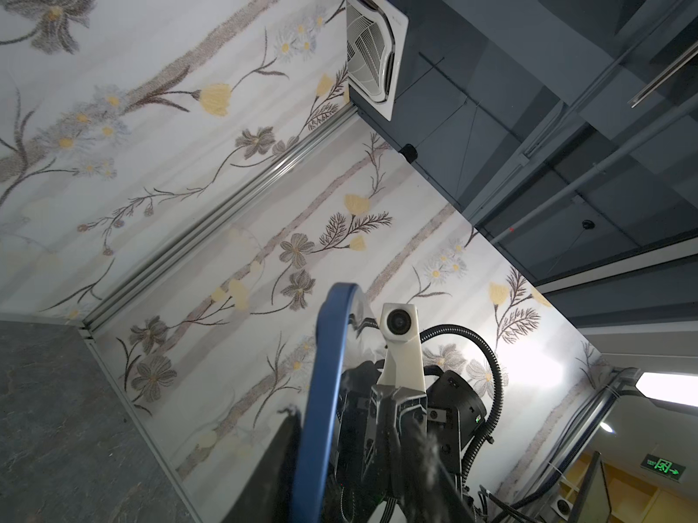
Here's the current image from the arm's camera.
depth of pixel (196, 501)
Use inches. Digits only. 27.4
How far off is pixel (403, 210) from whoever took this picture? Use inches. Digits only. 34.4
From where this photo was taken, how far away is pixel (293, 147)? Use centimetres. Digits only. 90.2
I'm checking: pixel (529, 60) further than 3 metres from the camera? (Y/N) N
